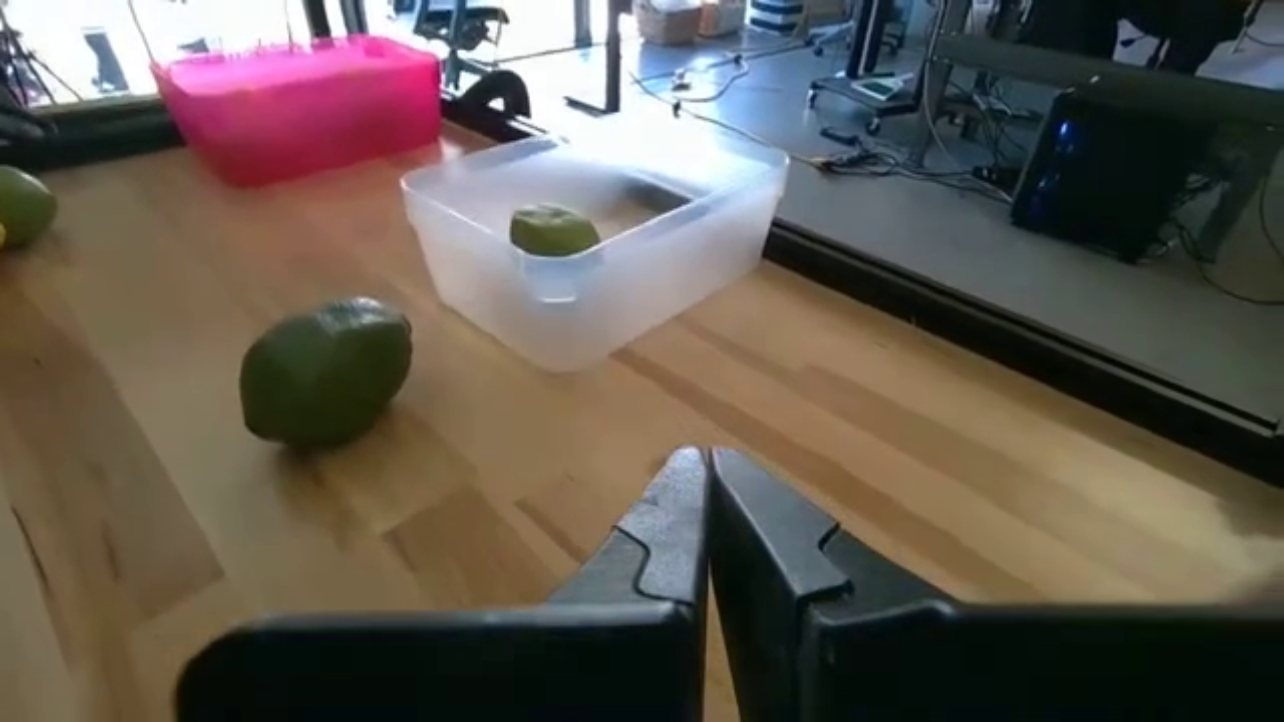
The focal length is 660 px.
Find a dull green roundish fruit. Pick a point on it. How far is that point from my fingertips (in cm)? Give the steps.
Where the fingertips would meet: pixel (716, 476), depth ≈ 10.9 cm
Dull green roundish fruit: pixel (328, 362), depth ≈ 25.1 cm
Ahead = object depth - fingertip depth = 25.1 - 10.9 = 14.2 cm
Right of the fingertips ≈ -13.6 cm
Down from the fingertips ≈ -1.9 cm
Distance = √(ahead² + right² + down²) = √(14.2² + (-13.6)² + (-1.9)²) = 19.8 cm
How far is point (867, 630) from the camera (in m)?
0.049
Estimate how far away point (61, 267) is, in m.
0.371
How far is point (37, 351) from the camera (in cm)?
30.9
